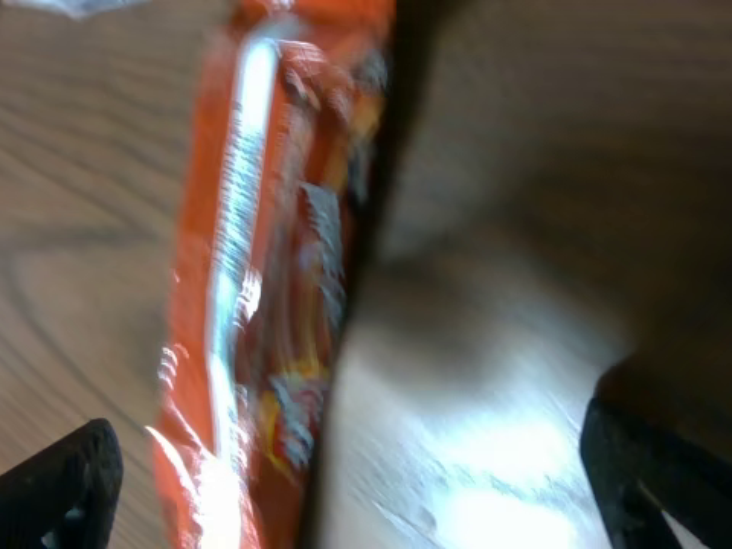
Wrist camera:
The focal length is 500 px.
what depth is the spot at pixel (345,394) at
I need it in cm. 12.4
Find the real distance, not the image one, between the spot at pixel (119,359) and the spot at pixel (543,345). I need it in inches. 5.6
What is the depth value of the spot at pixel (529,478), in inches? 4.1
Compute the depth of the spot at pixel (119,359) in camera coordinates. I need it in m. 0.171
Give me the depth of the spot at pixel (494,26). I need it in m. 0.092
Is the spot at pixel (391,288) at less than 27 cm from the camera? Yes.
